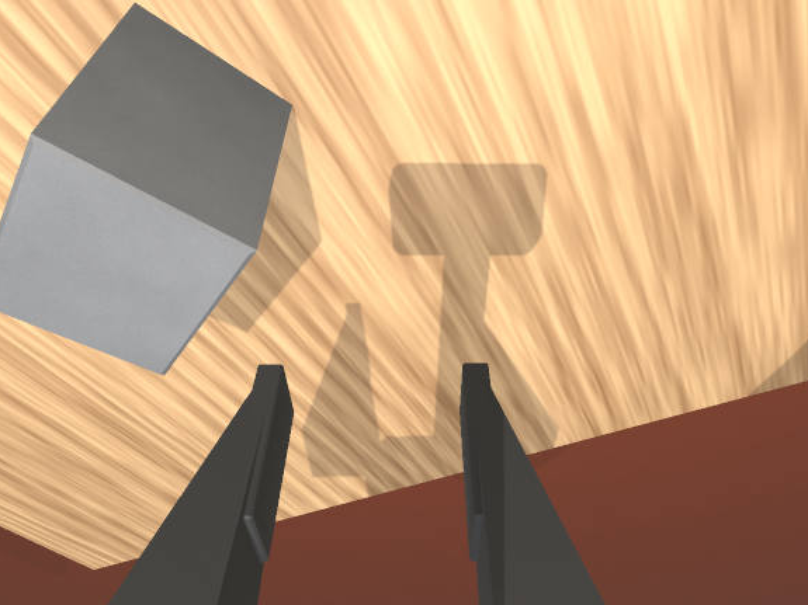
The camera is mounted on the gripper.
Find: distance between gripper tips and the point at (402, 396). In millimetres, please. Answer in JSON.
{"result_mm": 182}
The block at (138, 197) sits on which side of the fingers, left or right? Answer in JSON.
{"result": "left"}
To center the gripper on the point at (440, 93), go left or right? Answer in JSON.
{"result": "right"}
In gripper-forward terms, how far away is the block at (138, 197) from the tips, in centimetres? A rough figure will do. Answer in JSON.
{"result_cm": 3}
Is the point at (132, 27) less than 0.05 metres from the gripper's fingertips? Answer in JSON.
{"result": false}
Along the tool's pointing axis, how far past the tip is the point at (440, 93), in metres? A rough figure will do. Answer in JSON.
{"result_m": 0.11}
